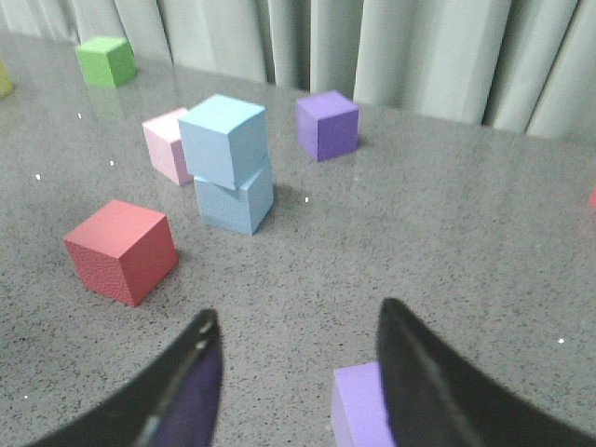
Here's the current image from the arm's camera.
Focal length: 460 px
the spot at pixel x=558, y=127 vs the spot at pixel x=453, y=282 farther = The spot at pixel x=558, y=127
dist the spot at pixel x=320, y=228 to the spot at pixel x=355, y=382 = 224 millimeters
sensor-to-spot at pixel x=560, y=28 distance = 553 millimeters
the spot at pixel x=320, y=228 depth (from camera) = 487 millimeters
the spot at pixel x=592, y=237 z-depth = 469 millimeters
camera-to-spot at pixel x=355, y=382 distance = 281 millimeters
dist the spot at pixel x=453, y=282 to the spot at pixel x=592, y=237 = 168 millimeters
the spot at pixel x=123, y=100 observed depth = 738 millimeters
